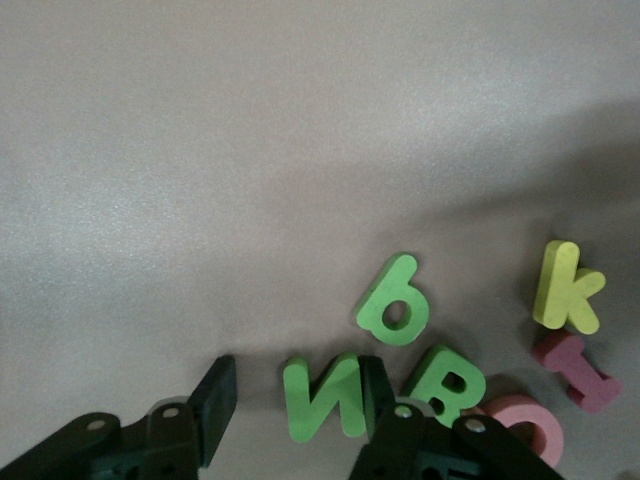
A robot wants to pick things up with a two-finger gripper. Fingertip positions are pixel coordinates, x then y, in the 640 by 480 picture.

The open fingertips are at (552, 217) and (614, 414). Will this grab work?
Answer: Yes

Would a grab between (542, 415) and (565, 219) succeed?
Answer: No

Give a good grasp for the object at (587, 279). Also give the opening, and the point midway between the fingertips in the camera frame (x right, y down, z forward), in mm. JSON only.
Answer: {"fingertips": [[501, 341], [615, 312]], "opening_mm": 46, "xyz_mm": [93, 33, 152]}

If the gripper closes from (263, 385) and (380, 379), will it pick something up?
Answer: Yes

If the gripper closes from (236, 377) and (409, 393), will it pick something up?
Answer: No

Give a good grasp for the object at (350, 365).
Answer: [[263, 394], [380, 391]]

